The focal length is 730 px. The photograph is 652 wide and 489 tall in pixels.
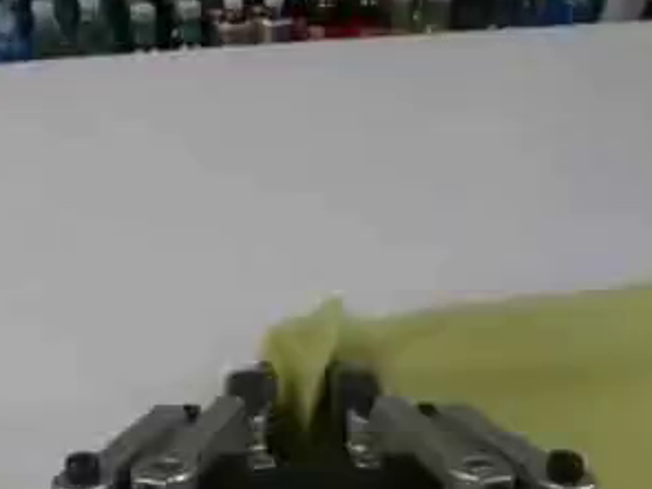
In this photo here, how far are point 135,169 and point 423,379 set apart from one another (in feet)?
0.580

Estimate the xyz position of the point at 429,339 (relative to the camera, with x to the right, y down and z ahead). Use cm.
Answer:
(3.4, 3.2, 25.3)

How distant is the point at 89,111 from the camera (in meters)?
0.382

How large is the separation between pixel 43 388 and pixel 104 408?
23 millimetres

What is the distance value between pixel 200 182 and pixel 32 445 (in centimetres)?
15.4

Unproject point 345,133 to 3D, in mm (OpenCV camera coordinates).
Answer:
(9, -57, 377)

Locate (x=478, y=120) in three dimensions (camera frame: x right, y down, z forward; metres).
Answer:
(0.080, -0.066, 0.395)

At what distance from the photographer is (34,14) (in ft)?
3.525

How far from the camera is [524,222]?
322mm

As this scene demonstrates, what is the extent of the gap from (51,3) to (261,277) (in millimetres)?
990

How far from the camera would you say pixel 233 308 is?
26.7 centimetres

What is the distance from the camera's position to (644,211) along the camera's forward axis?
13.09 inches

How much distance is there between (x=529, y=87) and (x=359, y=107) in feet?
0.343

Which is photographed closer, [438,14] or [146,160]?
[146,160]

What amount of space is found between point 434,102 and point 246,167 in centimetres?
12.2

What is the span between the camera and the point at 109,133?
0.367 metres

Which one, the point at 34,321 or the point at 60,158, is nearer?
the point at 34,321

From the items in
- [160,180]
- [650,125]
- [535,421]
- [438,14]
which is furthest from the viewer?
[438,14]

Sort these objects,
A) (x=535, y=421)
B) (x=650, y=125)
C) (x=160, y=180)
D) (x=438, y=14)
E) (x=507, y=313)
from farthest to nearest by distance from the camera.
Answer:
(x=438, y=14) > (x=650, y=125) > (x=160, y=180) > (x=507, y=313) > (x=535, y=421)

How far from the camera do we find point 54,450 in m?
0.213

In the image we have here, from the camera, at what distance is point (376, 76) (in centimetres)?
43.0

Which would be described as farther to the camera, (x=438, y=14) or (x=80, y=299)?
(x=438, y=14)

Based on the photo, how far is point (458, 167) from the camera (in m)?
0.357
